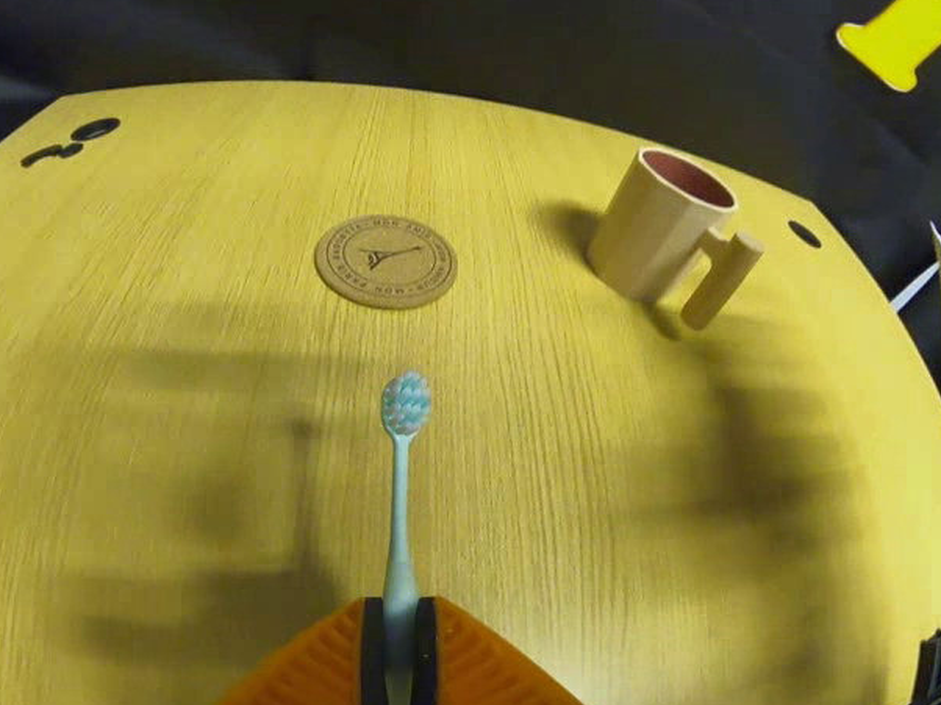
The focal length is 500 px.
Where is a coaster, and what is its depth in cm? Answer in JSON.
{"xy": [386, 263], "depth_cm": 30.1}
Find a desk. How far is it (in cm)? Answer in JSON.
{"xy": [30, 441], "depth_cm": 19.5}
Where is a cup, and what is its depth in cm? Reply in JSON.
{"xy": [657, 227], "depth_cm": 27.7}
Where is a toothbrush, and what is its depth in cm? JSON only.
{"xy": [399, 486], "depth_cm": 15.1}
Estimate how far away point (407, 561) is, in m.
0.14
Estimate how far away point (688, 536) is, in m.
0.22
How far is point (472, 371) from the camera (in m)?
0.27
